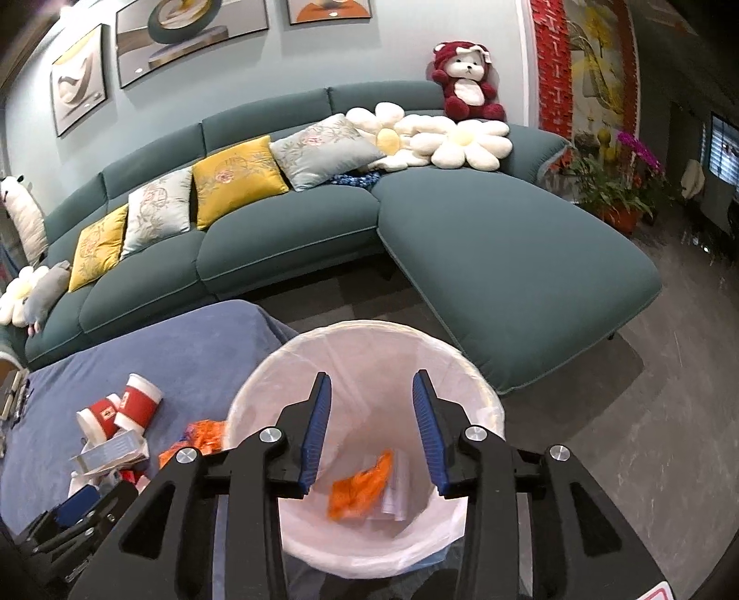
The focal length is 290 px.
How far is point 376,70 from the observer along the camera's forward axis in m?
1.29

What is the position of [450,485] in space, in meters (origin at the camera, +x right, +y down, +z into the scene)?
(0.021, 0.047, 0.065)

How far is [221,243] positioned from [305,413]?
3.316 ft

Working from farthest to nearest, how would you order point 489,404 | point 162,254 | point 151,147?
point 151,147 > point 162,254 > point 489,404

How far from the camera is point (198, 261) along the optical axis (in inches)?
35.21

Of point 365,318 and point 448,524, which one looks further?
point 365,318

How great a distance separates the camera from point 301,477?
6.7cm

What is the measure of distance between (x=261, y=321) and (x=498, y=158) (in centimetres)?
126.2

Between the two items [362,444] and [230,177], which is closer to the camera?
[362,444]

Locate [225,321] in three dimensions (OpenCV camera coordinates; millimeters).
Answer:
(-276, 20, 493)

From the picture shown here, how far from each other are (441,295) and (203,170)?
4.066 feet

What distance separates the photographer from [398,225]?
85.2 centimetres

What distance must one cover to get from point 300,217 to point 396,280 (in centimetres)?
51.1

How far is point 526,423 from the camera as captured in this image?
70.0 cm

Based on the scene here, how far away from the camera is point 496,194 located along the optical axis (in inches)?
35.26

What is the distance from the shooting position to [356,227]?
98.9 cm

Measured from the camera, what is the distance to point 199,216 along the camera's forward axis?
1061 mm

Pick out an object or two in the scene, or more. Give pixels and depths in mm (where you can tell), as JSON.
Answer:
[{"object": "orange wrapper", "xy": [360, 489]}, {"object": "red plush bear", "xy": [467, 79], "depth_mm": 1264}, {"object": "teal sectional sofa", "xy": [485, 259], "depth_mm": 631}, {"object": "bin", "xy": [370, 545]}]
